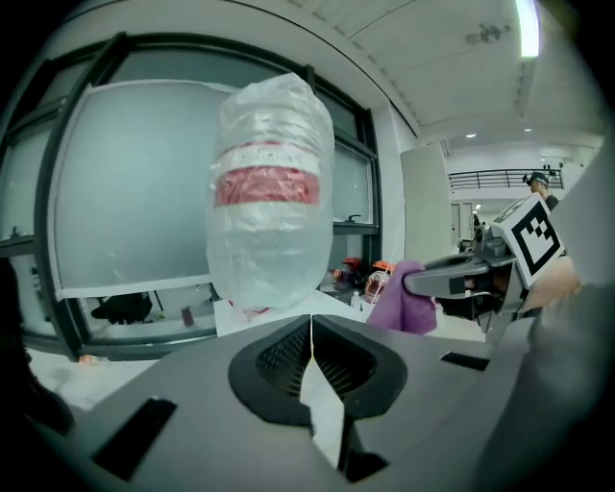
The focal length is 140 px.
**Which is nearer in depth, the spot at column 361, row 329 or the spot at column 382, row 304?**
spot at column 361, row 329

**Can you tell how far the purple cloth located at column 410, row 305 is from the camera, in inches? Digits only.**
6.3

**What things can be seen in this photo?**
Clear plastic packaging, purple cloth, windows, a square marker, a railing, a person, ceiling lights

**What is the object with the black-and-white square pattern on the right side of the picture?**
It is a white panel with a black-and-white square marker on it.

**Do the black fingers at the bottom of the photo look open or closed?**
Closed or nearly closed

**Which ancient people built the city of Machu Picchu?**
The Inca

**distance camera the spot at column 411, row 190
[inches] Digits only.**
45.0

